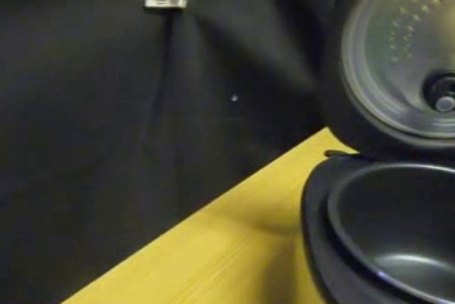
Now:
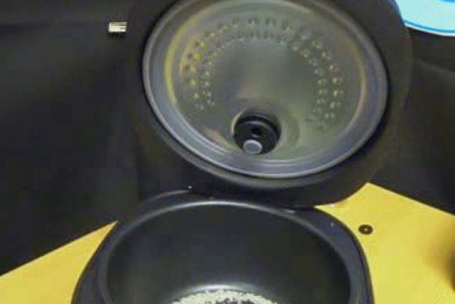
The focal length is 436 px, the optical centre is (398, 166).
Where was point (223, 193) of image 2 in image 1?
[396, 156]
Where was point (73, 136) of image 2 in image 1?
[105, 121]
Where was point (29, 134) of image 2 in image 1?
[59, 120]
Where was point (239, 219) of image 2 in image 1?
[419, 181]
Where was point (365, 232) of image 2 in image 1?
out of view
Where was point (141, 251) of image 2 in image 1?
[337, 220]
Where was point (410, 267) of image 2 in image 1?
out of view
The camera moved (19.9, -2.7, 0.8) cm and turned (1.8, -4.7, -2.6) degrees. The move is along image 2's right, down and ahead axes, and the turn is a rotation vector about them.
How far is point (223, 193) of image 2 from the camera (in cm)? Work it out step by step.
Same point in image 1: (396, 156)
Lens distortion: too large to triangulate
Estimated depth: about 38.9 cm
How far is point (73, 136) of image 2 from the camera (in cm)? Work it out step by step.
Same point in image 1: (105, 121)
Lens distortion: too large to triangulate
Estimated depth: about 76.2 cm
